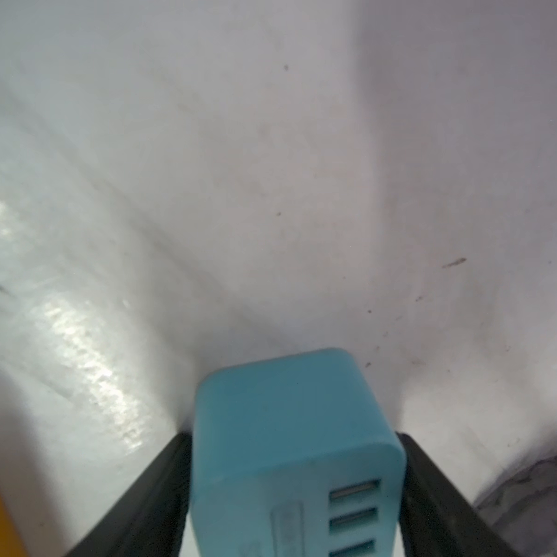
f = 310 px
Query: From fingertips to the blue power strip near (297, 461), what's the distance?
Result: approx. 1.4 in
